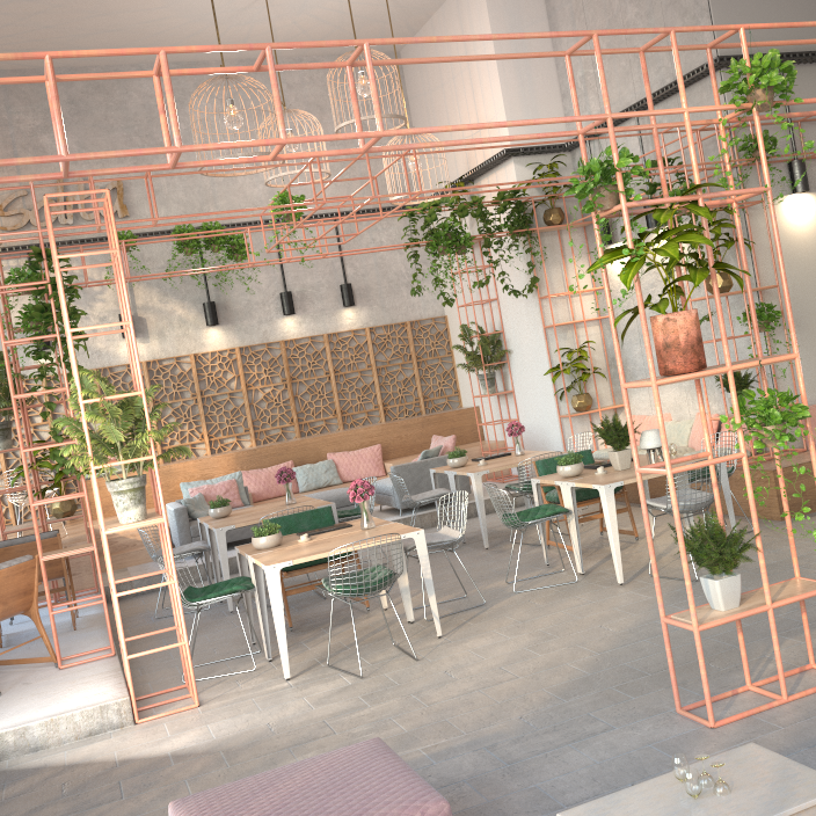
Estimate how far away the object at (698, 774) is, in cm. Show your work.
Edge pixels: (674, 765), (724, 765)
Physical size ≈ 17.3 cm
Size in the image = 724 − 674 = 50 px
Focal length ≈ 1030 px
Depth = focal length × physical size / size in the image = 1030 × 17.3 / 50 = 356.4 cm
